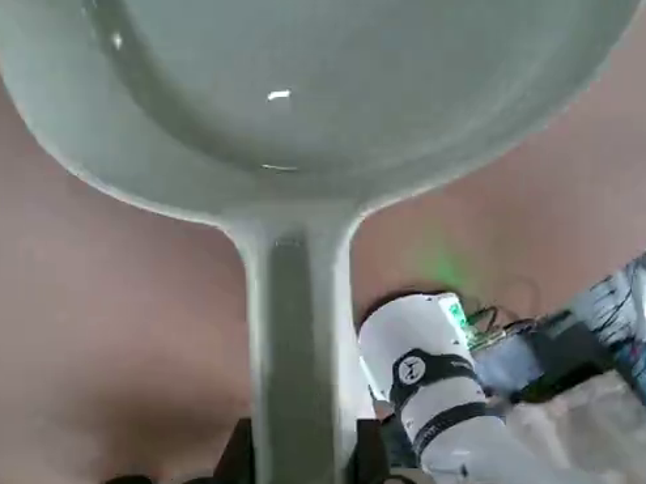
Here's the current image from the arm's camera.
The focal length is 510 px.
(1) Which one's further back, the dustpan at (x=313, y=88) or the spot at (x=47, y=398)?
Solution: spot at (x=47, y=398)
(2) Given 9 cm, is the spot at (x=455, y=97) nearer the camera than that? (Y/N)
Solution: N.
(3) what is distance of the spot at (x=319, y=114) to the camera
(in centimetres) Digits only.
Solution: 18.9
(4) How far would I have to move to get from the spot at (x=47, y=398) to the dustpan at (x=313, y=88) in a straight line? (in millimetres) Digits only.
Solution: 659
